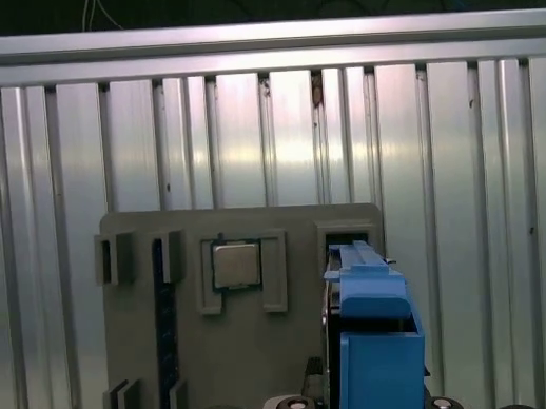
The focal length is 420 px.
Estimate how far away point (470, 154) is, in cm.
32.3
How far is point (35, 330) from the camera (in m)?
0.315
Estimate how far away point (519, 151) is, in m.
0.324
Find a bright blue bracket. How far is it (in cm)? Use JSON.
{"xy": [381, 363], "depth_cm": 10.5}
